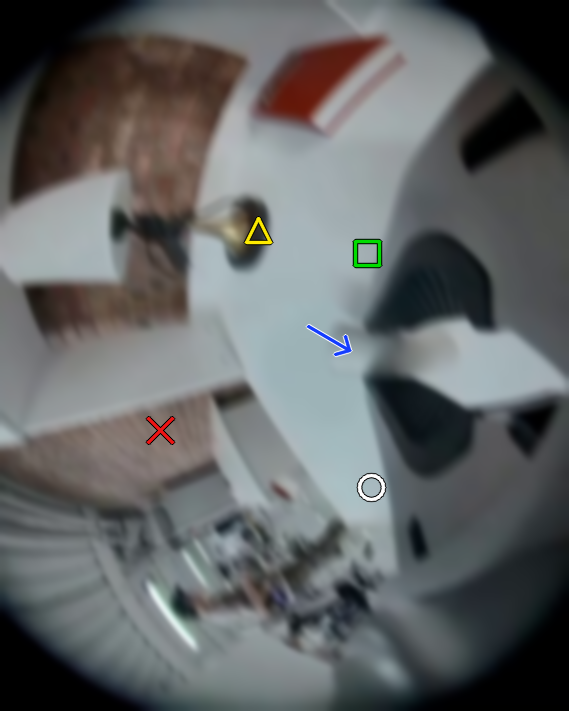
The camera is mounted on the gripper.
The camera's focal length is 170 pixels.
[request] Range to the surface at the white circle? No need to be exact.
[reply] 17 centimetres
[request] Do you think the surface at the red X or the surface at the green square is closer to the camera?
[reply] The surface at the green square
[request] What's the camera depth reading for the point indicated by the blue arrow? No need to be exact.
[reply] 10 centimetres
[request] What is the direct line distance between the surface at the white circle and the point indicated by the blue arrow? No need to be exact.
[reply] 20 centimetres
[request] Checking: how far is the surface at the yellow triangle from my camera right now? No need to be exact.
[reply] 23 centimetres
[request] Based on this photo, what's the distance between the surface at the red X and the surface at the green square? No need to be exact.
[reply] 116 centimetres
